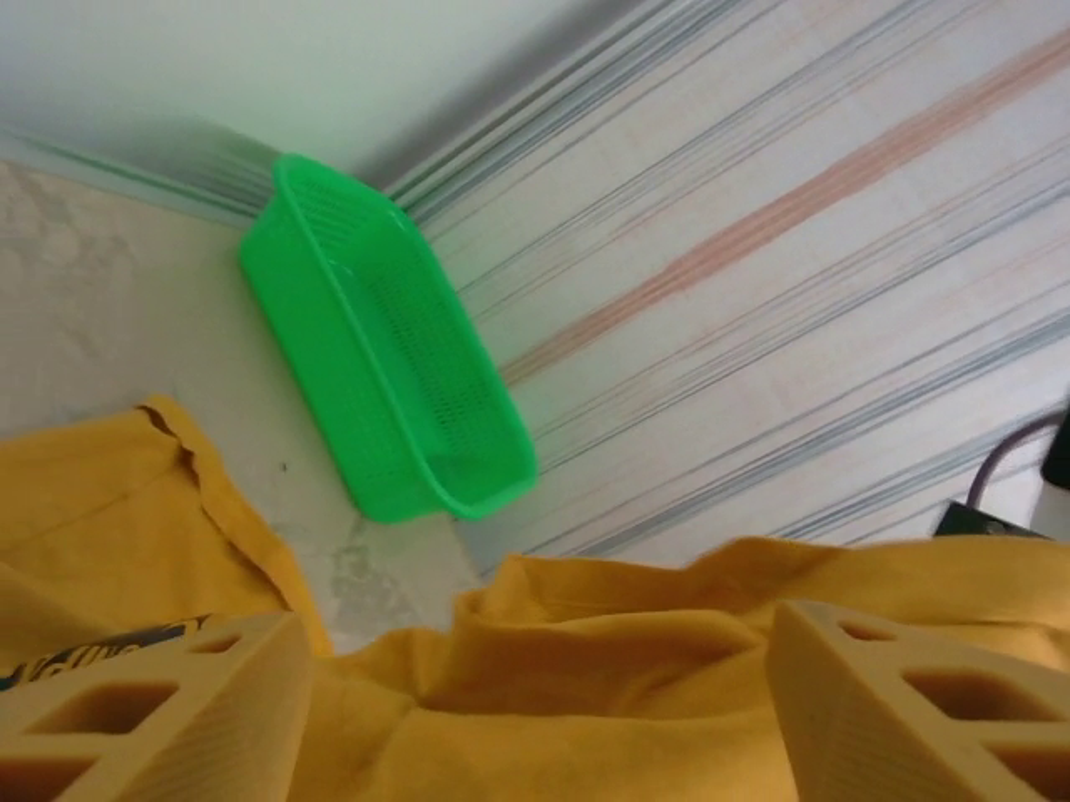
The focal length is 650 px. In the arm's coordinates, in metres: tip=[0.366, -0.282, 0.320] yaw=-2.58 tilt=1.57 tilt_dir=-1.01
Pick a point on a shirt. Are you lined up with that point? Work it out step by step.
Shirt: at (636, 669)
Spot straight below the gripper: below the picture
Gap right in the picture ~ 0.060 m
Gap up in the picture ~ 0.043 m
Picture right, in the arm's axes = (cos(yaw), sin(yaw)) = (cos(-2.58), sin(-2.58)) = (-0.846, -0.533)
Picture up, in the arm's axes = (-sin(yaw), cos(yaw)) = (0.533, -0.846)
Move = gap right * picture right + gap up * picture up = 0.060 * (-0.846, -0.533) + 0.043 * (0.533, -0.846) = (-0.028, -0.068) m
Target = tip + move = (0.366, -0.282) + (-0.028, -0.068) = (0.338, -0.350) m
Length of the move = sqrt((-0.028)**2 + (-0.068)**2) = 0.074 m
Lined up (within 0.02 m)? 0.074 >= 0.02, so no
